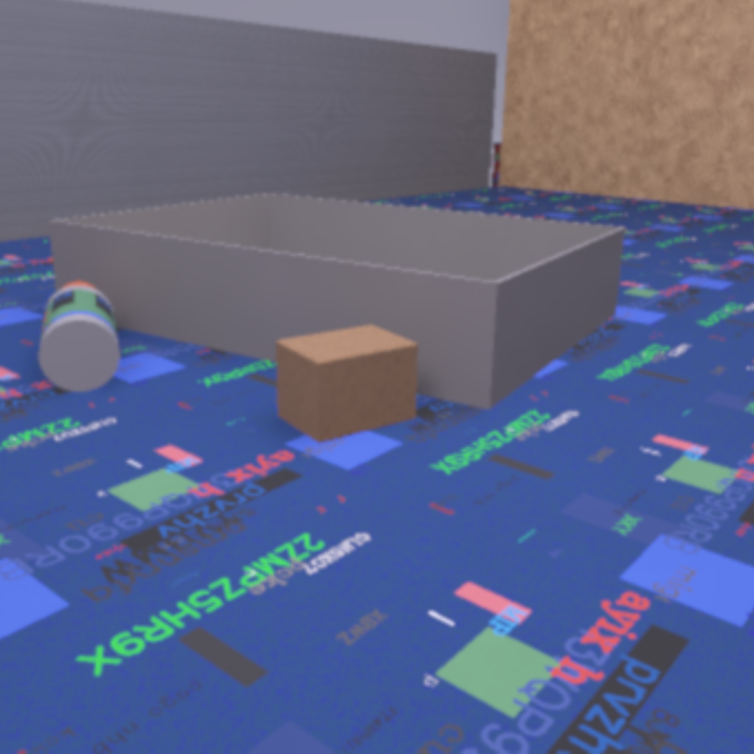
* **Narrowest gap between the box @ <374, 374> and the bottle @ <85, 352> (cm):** 10.4
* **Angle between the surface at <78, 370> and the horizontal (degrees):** 90
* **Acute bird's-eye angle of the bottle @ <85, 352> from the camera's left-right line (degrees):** 70
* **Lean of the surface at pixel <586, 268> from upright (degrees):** 0
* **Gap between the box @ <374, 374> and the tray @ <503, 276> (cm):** 1.8
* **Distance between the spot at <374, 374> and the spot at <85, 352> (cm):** 17.2
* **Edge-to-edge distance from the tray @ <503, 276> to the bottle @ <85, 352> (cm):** 0.9
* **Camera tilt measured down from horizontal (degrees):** 19
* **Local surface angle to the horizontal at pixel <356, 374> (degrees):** 90
